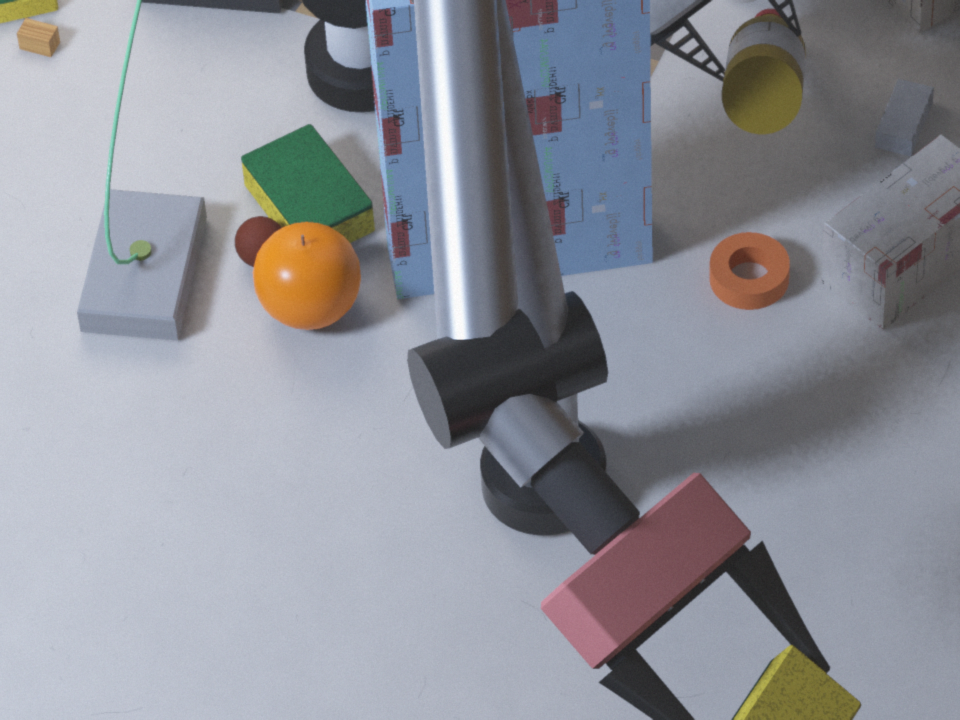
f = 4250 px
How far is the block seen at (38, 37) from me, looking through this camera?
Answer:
about 3.39 metres
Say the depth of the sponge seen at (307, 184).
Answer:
about 3.26 metres
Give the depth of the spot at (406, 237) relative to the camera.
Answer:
about 3.18 metres
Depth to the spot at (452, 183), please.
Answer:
about 2.76 metres
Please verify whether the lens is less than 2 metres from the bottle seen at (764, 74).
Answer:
nope
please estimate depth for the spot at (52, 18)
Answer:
about 3.43 metres
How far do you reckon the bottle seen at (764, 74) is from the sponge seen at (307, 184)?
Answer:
about 0.37 metres
